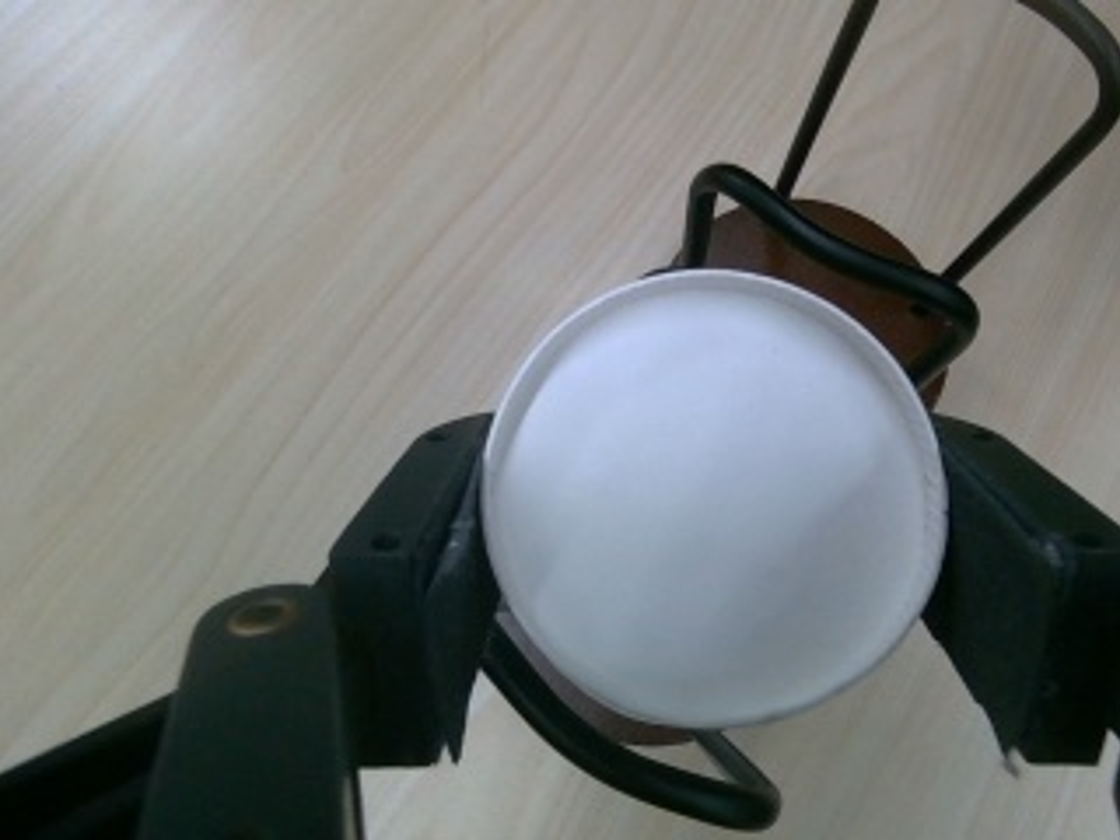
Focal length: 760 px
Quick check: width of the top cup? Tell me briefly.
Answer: The estimated width of the top cup is 5.0 centimeters.
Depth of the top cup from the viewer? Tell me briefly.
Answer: The distance between the lens and the top cup is 8.4 centimeters.
